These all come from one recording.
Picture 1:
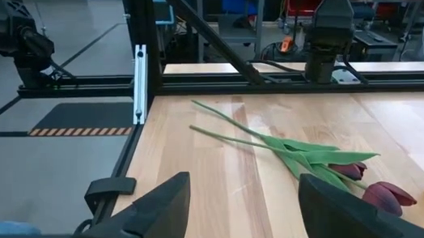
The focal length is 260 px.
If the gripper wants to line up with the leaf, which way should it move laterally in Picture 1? right
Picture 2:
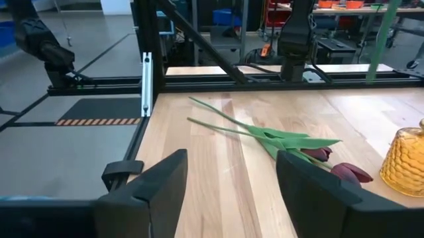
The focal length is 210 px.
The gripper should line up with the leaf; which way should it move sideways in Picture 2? right
